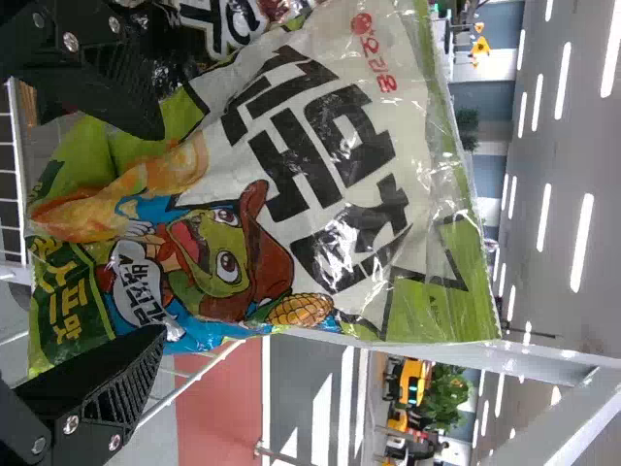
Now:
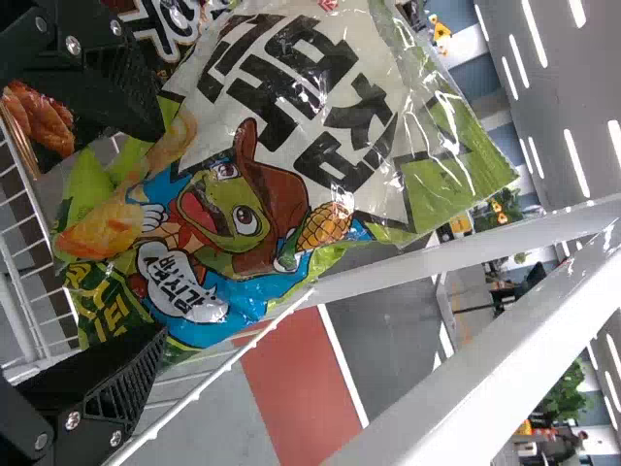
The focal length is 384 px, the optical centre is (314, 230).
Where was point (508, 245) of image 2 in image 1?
[462, 356]
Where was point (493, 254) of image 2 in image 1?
[445, 358]
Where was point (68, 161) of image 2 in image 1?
[70, 118]
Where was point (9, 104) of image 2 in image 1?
hidden
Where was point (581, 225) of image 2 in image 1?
[529, 368]
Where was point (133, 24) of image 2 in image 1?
[190, 10]
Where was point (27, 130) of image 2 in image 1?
hidden
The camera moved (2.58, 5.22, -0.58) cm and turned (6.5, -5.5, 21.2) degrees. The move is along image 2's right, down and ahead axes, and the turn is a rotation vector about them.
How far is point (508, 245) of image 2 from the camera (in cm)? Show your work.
In image 1: (462, 356)
Lens distortion: small
Corrected for the turn = (462, 356) rotated by (-6.5, 5.5, -21.2) degrees = (560, 337)
Disparity in y = 337 - 245 = 92 px
Pixels from centre = 337 - 230 = 107 px
Depth = (focal length * move down - pixels from centre * move ahead) / disparity = (384 * 5.22 - 107 * (-0.58)) / 92 = (2004.48 - (-62.06)) / 92 = 2066.54 / 92 = 22.5 cm
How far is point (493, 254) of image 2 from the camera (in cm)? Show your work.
In image 1: (445, 358)
Lens distortion: small
Corrected for the turn = (445, 358) rotated by (-6.5, 5.5, -21.2) degrees = (543, 345)
Disparity in y = 345 - 254 = 91 px
Pixels from centre = 345 - 230 = 115 px
Depth = (focal length * move down - pixels from centre * move ahead) / disparity = (384 * 5.22 - 115 * (-0.58)) / 91 = (2004.48 - (-66.7)) / 91 = 2071.18 / 91 = 22.8 cm
